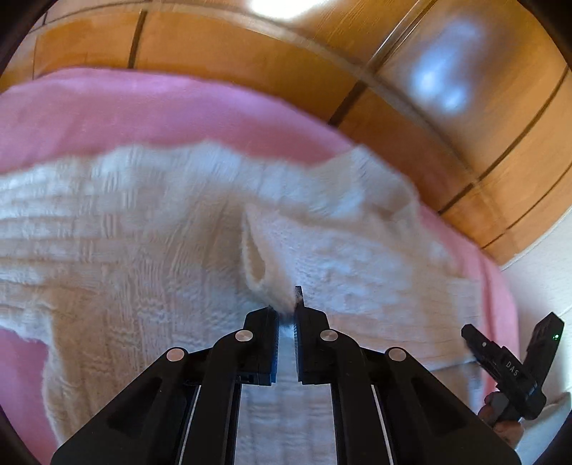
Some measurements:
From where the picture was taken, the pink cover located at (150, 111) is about 180 mm away.
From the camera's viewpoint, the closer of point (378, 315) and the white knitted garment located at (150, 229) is the white knitted garment located at (150, 229).
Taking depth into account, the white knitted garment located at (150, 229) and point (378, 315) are 183 mm apart.
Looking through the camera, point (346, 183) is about 208 mm away.
